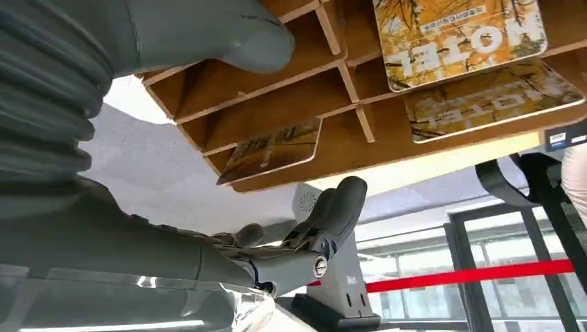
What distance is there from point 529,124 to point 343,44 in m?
0.093

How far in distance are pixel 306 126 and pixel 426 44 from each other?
6.8 centimetres

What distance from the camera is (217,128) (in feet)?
0.641

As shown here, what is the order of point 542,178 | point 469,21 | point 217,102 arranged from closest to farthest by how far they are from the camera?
point 469,21, point 217,102, point 542,178

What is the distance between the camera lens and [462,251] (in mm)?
3271

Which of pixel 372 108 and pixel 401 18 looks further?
pixel 372 108

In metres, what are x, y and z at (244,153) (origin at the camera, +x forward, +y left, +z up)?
(0.171, 0.028, 0.008)

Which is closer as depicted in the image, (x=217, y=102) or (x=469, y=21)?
(x=469, y=21)

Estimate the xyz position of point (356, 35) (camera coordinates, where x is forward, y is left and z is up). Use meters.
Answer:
(0.142, -0.030, 0.063)

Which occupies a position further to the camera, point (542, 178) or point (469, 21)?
point (542, 178)

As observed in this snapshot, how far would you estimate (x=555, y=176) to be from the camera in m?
0.922

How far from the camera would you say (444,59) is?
0.118 metres

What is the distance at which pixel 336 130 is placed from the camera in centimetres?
18.5

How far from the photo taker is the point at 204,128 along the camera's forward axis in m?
0.196

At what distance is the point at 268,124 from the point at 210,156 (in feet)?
0.151

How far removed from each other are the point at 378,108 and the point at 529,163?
1.073 metres

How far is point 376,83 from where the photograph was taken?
0.150 meters

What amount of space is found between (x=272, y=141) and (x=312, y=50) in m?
0.052

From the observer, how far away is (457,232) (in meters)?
3.353

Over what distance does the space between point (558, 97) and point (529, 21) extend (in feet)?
0.096

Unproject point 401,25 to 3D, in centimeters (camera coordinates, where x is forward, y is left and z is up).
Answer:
(12.2, -4.4, 5.9)

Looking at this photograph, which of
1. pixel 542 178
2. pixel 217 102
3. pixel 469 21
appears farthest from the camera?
pixel 542 178

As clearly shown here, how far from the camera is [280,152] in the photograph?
15.3 cm
